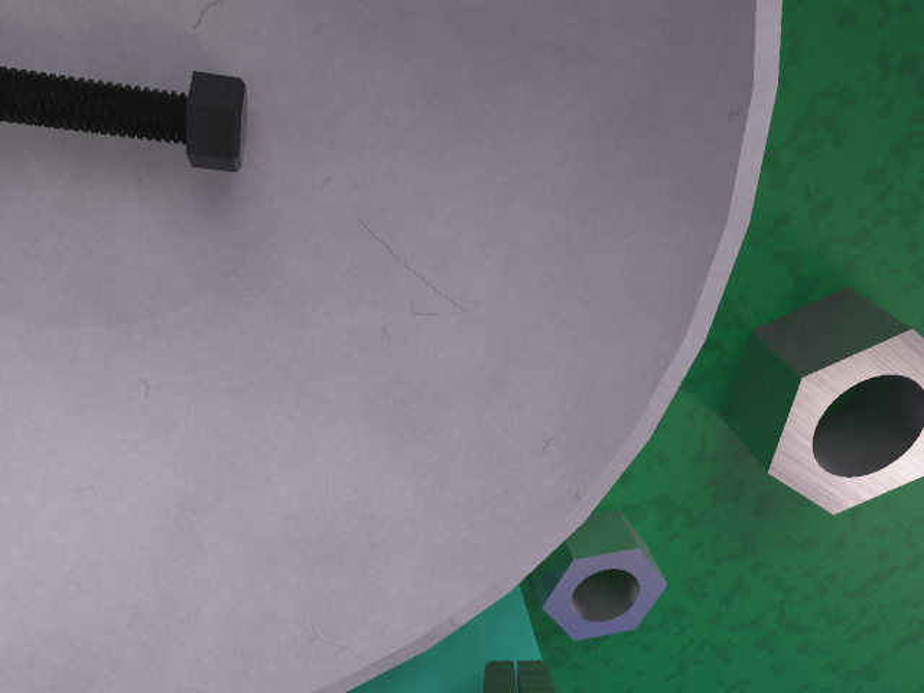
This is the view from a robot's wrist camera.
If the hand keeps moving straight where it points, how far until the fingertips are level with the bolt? About 1.0 centimeters along the axis.
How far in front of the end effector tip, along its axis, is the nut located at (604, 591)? 4.6 centimeters from the fingertips.
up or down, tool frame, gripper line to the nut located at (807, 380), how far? 4.4 centimeters up in the tool frame.
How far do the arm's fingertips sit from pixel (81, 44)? It measures 12.4 centimeters.
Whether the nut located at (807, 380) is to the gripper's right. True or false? True
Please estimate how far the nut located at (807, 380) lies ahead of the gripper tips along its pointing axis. It's 2.6 centimeters.
